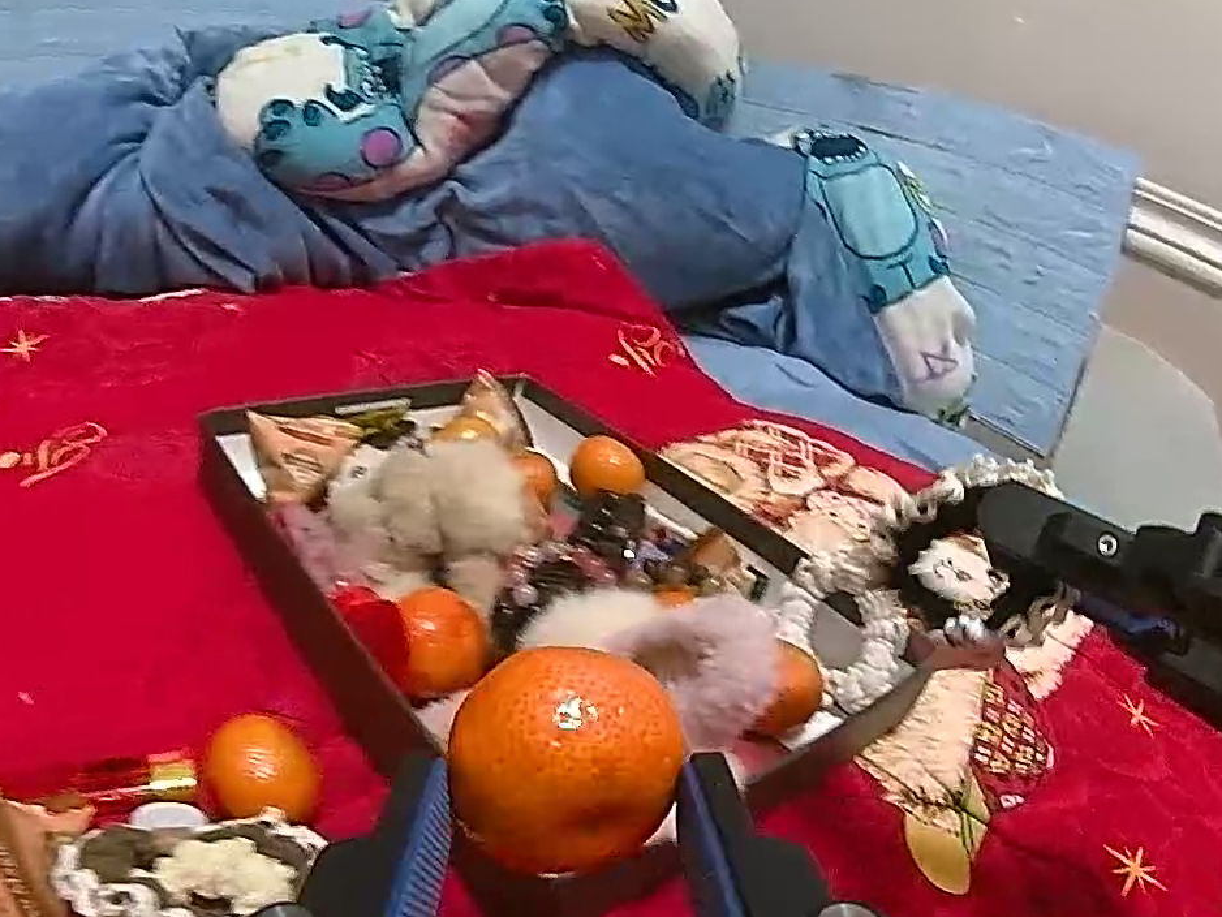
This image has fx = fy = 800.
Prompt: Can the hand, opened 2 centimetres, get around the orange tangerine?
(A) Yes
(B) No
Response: B

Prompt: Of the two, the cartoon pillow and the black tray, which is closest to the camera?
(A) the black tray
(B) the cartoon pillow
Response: A

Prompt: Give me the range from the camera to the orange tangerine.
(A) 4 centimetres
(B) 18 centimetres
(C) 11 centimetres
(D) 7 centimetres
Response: C

